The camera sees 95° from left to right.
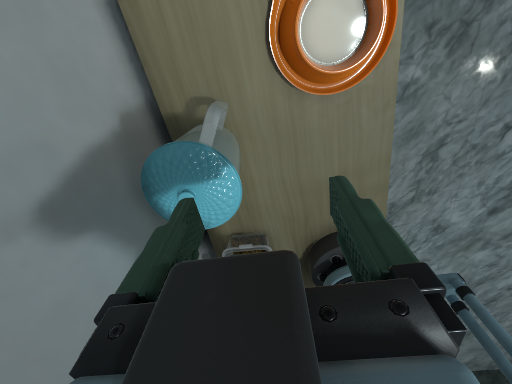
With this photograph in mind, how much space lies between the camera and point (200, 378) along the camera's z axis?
35 millimetres

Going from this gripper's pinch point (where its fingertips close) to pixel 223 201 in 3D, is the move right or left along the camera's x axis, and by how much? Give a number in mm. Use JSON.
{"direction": "left", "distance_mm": 45}

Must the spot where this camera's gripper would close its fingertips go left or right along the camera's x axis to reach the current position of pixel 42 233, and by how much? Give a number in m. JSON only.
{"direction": "left", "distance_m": 0.175}

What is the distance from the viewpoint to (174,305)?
0.154 feet

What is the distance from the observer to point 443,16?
983 millimetres

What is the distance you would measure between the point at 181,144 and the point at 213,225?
0.388 ft

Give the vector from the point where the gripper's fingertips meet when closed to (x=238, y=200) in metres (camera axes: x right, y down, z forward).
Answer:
(-0.027, 0.002, 0.145)

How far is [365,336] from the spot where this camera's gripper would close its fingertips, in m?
0.108

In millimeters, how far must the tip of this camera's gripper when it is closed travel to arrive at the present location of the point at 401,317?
107

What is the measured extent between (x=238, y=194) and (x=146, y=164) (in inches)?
4.57

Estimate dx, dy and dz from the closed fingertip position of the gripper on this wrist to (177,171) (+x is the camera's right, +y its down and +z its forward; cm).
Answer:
(-9.5, -3.2, 11.3)

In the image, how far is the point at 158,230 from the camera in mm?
127

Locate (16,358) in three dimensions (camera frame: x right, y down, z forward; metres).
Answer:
(-0.161, 0.112, 0.158)

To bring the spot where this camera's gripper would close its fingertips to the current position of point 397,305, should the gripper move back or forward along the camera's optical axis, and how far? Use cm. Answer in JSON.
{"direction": "back", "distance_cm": 9.8}

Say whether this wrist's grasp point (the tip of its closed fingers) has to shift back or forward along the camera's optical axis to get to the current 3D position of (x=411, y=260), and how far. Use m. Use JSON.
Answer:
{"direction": "back", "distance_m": 0.075}

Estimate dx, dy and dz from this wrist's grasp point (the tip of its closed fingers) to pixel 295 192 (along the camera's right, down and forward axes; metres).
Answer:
(0.072, -0.008, 0.296)

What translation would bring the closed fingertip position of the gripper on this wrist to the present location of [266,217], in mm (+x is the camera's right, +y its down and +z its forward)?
(17, 44, 328)

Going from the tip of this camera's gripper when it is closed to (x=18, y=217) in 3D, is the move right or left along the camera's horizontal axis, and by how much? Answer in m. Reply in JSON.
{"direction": "left", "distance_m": 0.179}

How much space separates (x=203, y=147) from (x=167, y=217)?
114mm

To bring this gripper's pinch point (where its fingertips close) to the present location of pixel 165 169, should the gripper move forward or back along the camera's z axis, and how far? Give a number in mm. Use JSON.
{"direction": "forward", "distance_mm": 115}
